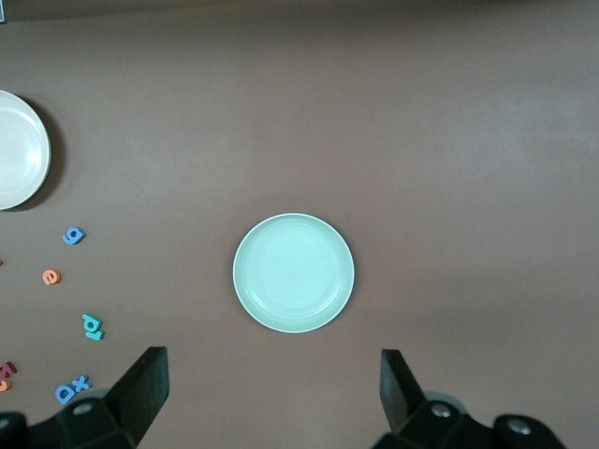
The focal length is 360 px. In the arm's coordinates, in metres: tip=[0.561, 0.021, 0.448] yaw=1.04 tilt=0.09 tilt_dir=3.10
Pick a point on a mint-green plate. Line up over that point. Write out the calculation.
Mint-green plate: at (294, 262)
Going straight down, the gripper lands at: (303, 251)
Gap right in the picture ≈ -0.015 m
Gap up in the picture ≈ -0.019 m
Picture right, in the arm's axes = (cos(yaw), sin(yaw)) = (cos(1.04), sin(1.04)) = (0.506, 0.862)
Picture up, in the arm's axes = (-sin(yaw), cos(yaw)) = (-0.862, 0.506)
Move = gap right × picture right + gap up × picture up = -0.015 × (0.506, 0.862) + (-0.019) × (-0.862, 0.506) = (0.009, -0.023) m
New position = tip + move = (0.561, 0.021) + (0.009, -0.023) = (0.570, -0.002) m
Distance to move = √(0.009² + (-0.023)²) = 0.025 m
Lined up to begin with (within 0.02 m)? 0.025 ≥ 0.02, so no
